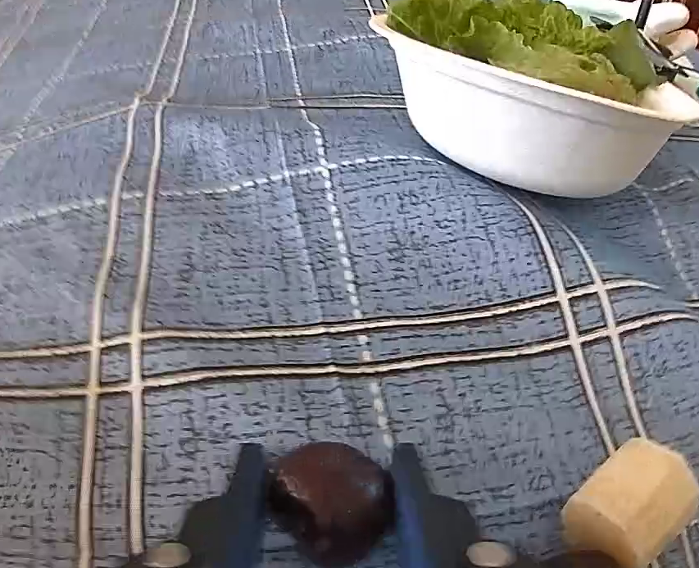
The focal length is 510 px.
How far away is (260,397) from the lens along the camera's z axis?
0.14m

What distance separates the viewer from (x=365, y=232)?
0.18 m

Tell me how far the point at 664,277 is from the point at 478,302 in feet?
0.32

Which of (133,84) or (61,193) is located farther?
(133,84)

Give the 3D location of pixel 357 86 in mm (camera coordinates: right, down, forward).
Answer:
(5, -110, 265)

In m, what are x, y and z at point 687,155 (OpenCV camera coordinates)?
(0.216, -0.087, 0.263)

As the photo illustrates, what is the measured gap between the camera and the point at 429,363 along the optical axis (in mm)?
150

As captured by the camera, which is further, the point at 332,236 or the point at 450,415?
the point at 332,236

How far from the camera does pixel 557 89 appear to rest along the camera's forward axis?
14.1 centimetres

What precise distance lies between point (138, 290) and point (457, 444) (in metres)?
0.11

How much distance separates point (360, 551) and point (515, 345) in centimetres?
8.7

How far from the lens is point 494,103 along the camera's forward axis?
162 mm

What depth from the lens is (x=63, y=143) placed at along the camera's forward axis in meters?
0.22

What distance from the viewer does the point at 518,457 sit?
0.434 ft

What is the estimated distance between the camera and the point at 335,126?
8.73 inches

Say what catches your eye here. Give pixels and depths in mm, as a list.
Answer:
- dark purple round fruit [329,506]: 99 mm

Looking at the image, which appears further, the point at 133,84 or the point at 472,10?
the point at 133,84
